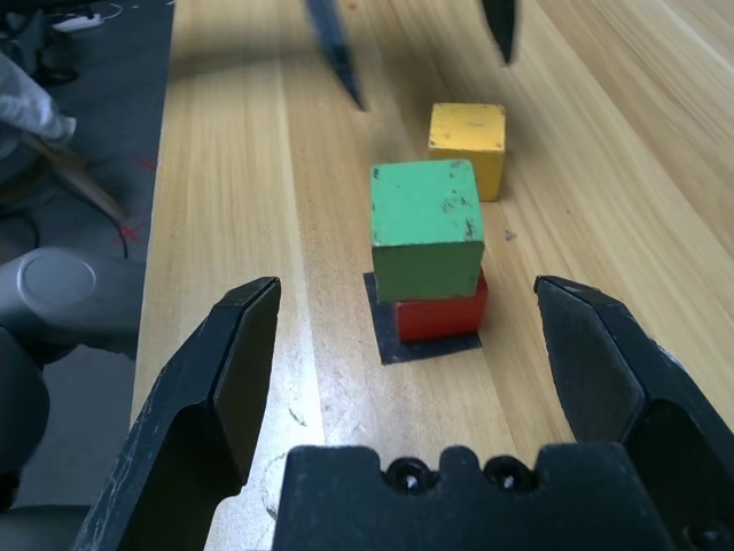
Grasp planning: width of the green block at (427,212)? Close to 0.039 meters.
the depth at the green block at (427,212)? 0.163 meters, roughly.
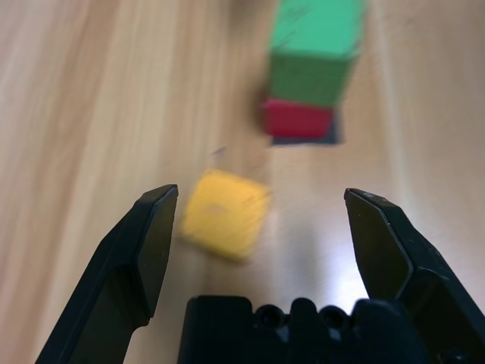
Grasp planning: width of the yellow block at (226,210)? Close to 0.039 meters.
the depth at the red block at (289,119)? 0.184 meters, roughly.
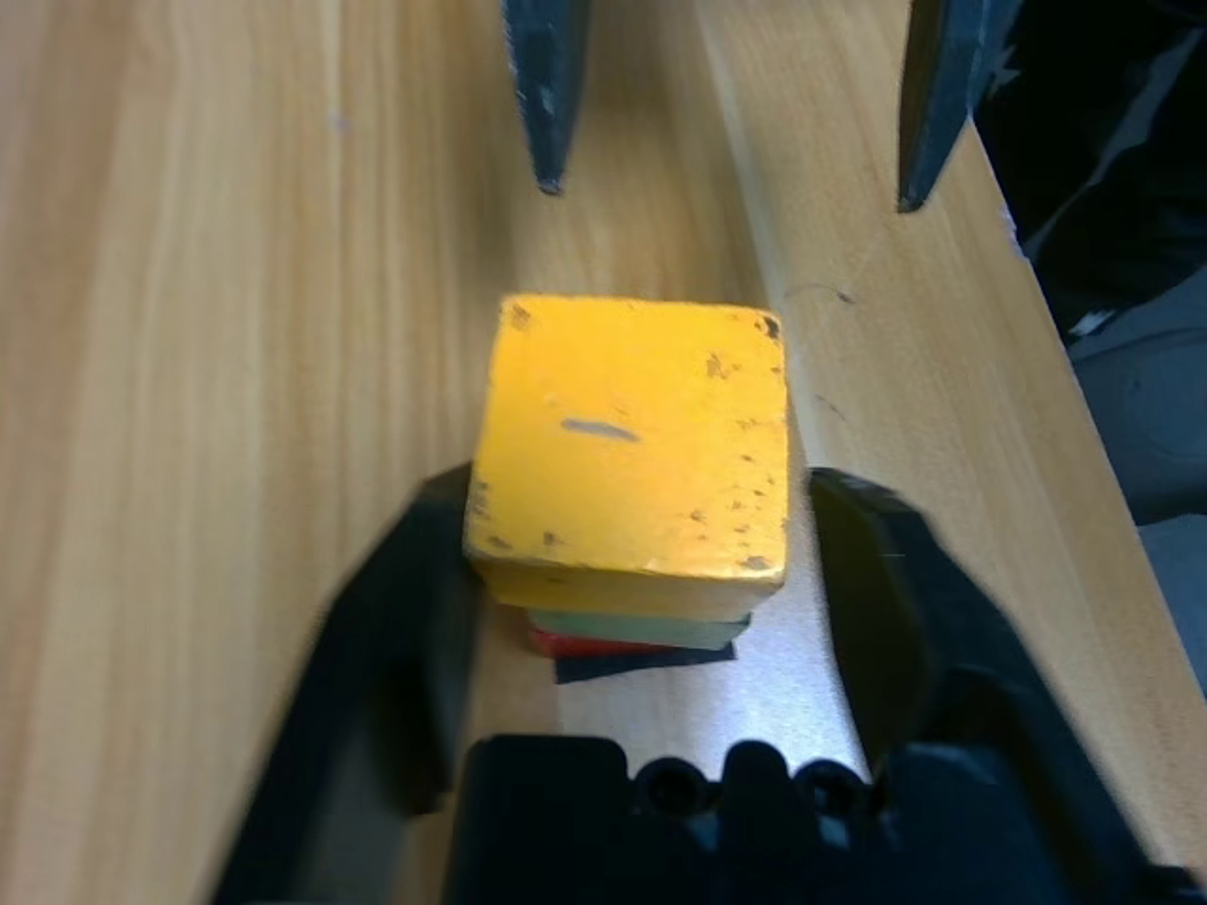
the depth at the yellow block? 0.095 meters, roughly.
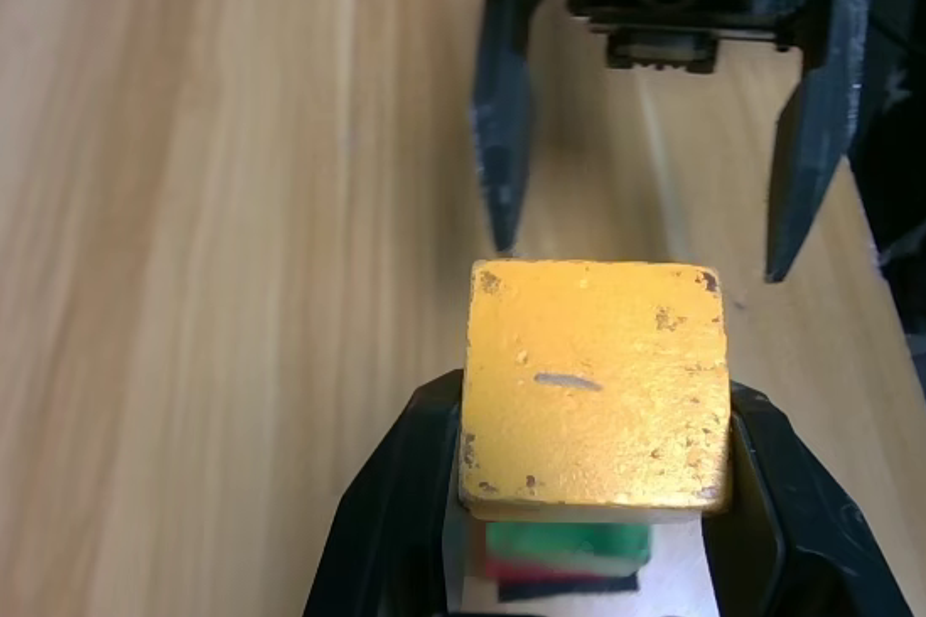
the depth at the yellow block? 0.101 meters, roughly.
